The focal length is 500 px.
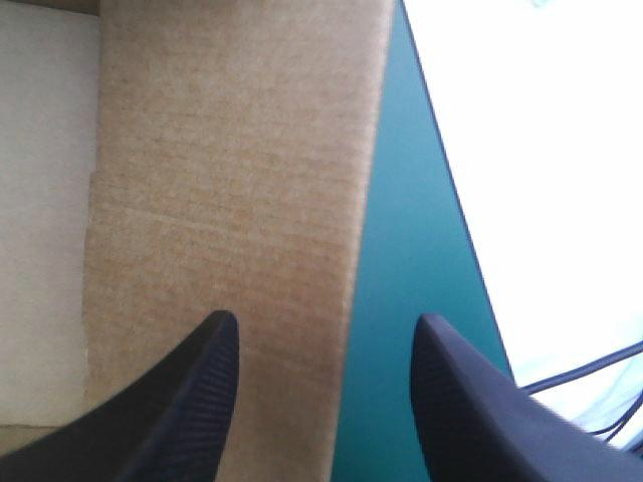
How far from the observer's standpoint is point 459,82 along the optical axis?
25.6cm

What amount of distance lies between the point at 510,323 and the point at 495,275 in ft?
0.095

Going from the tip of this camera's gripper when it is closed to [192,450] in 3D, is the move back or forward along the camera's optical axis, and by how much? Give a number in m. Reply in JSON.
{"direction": "back", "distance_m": 0.038}

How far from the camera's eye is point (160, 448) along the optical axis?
0.067m

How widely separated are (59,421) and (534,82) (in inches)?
11.04

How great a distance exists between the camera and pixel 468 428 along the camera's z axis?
82 millimetres

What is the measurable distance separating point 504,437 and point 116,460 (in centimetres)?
5.2

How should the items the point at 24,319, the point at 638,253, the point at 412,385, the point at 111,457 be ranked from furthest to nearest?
the point at 638,253, the point at 24,319, the point at 412,385, the point at 111,457

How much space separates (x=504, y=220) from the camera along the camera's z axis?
0.881ft

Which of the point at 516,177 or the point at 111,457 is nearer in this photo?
the point at 111,457

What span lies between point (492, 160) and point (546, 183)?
3.4cm

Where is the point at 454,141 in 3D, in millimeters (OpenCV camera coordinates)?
(70, -40, 259)

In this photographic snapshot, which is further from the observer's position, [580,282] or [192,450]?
[580,282]

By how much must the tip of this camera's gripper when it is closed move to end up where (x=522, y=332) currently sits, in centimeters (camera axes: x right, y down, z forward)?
(11.1, 3.2, 15.4)

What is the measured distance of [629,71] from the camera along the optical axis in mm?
275

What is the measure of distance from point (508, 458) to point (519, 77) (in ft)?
0.777

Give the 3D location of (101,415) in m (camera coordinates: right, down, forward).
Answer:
(-0.032, 0.029, 0.075)

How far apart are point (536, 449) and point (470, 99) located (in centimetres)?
21.7

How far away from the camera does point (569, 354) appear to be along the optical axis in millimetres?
284

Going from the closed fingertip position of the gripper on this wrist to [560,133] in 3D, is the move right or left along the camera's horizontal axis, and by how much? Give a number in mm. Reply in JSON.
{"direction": "right", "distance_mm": 128}

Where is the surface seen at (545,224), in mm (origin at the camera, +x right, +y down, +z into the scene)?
(123, 4, 273)

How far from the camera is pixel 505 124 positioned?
263 mm

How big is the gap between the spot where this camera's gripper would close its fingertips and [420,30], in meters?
0.185

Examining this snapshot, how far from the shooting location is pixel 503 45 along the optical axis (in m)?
0.259

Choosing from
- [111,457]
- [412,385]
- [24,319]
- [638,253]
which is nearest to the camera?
[111,457]

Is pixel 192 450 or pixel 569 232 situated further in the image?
pixel 569 232

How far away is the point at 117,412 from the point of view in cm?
7.6
